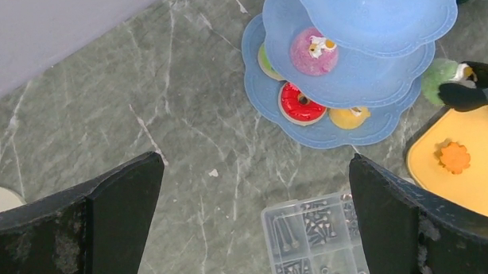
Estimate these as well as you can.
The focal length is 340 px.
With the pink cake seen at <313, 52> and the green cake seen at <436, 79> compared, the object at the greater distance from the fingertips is the green cake.
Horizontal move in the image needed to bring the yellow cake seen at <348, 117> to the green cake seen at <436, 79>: right.
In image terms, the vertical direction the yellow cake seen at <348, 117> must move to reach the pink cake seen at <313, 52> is up.
